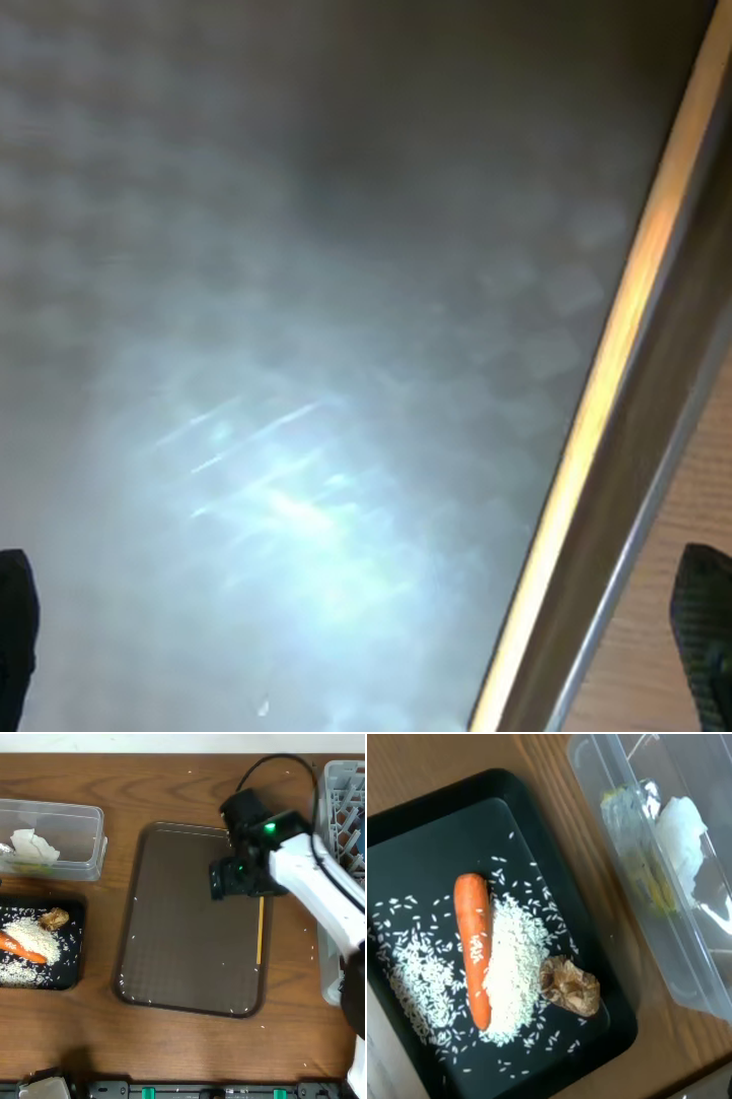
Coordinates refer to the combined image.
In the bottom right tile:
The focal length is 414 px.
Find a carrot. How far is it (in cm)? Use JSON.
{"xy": [472, 956], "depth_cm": 35.5}
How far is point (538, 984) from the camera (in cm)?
38.4
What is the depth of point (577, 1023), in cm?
39.7
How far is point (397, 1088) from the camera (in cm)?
35.8
